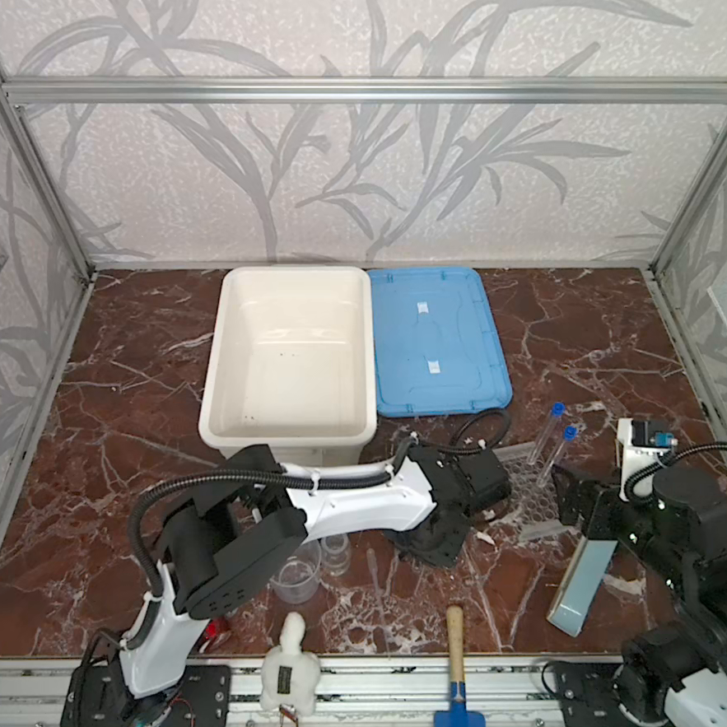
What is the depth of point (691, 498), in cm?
55.1
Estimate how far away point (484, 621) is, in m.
0.815
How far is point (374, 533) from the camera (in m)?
0.892
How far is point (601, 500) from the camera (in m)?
0.668
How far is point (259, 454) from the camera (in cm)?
52.3
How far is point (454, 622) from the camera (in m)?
0.795
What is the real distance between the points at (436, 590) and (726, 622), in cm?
39.1
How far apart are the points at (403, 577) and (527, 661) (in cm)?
19.0
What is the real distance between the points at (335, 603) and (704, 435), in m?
0.664
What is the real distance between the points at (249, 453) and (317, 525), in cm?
8.5
